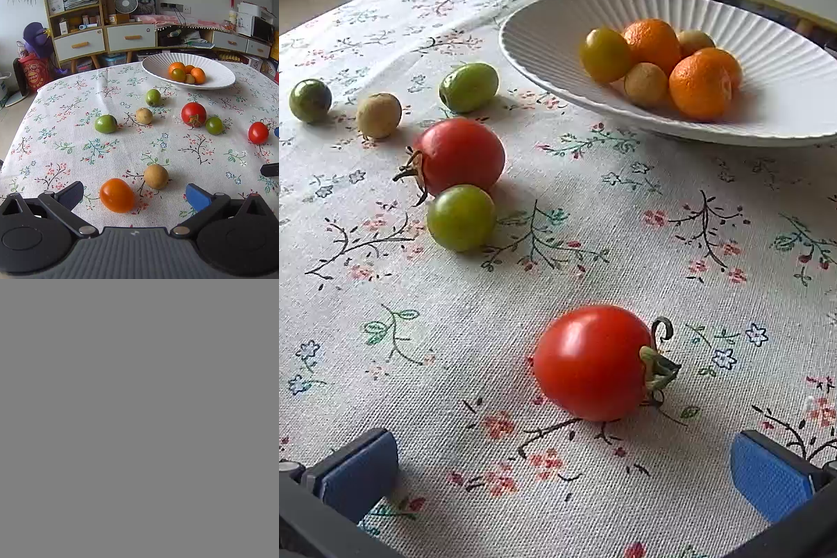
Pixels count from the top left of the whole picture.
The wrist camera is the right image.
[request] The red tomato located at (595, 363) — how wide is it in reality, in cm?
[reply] 3.6
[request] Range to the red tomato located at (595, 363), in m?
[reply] 0.147
